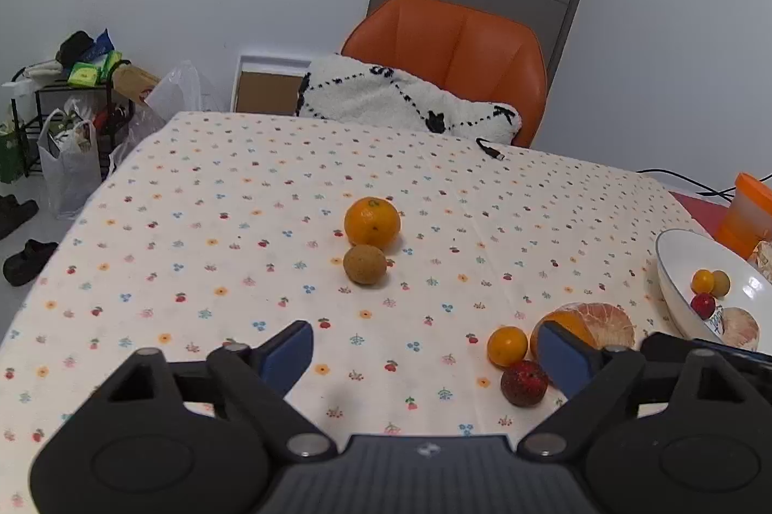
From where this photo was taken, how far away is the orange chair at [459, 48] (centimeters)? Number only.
84.7

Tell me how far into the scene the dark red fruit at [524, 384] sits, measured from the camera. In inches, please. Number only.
7.4

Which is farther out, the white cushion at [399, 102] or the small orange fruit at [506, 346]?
white cushion

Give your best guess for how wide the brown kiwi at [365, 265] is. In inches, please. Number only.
1.1

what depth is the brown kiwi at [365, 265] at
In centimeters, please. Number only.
23.6

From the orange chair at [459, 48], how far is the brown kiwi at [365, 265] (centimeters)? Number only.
75.6

